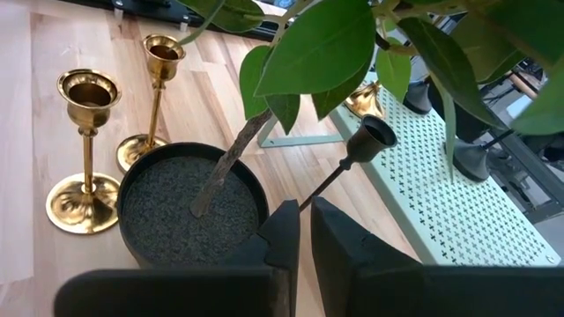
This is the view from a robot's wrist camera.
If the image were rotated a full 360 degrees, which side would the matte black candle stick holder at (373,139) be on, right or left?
right

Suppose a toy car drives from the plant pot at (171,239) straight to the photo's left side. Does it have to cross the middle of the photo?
no

